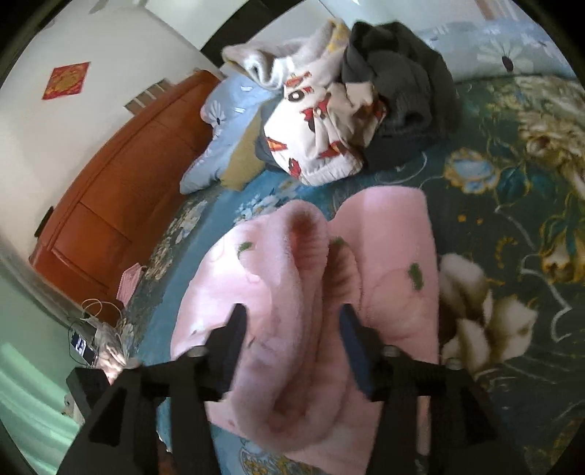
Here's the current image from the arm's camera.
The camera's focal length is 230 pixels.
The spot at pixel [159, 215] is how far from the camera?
1.010 m

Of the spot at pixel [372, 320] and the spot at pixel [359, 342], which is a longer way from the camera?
the spot at pixel [372, 320]

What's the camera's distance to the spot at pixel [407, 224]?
0.139 m

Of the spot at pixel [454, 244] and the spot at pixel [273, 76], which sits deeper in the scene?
the spot at pixel [273, 76]

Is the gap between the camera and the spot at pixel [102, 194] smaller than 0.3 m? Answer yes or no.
no

